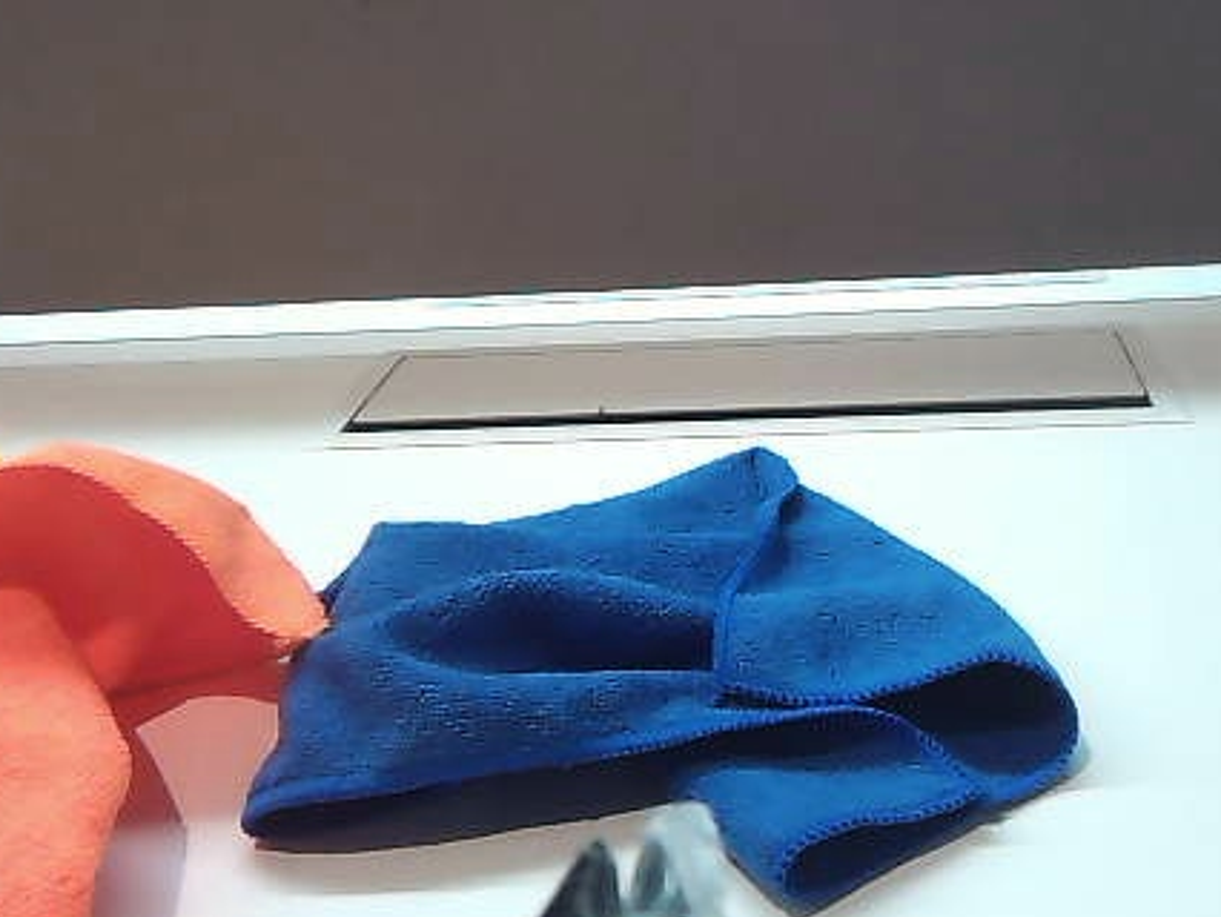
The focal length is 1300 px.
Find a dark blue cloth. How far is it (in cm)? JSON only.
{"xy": [652, 680], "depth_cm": 36.3}
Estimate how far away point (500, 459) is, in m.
0.570
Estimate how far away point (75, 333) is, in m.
0.748
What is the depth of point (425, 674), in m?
0.350
